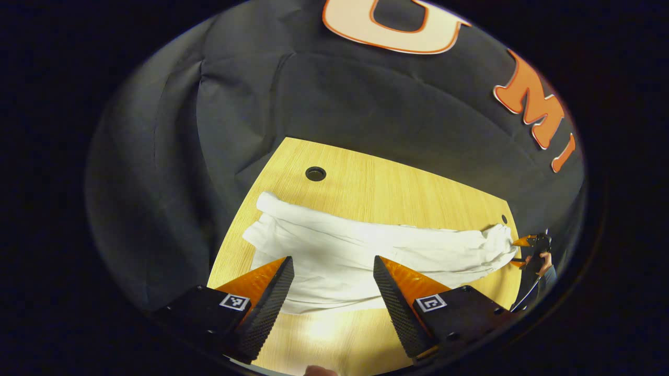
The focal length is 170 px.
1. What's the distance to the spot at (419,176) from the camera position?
approximately 20.5 in
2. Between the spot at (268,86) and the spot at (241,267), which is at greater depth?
the spot at (268,86)
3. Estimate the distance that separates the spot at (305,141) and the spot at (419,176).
approximately 16.0 in
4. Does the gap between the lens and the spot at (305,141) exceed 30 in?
no
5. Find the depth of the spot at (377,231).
approximately 12.5 in
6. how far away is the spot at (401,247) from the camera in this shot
approximately 12.7 in
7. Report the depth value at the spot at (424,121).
approximately 13.5 in
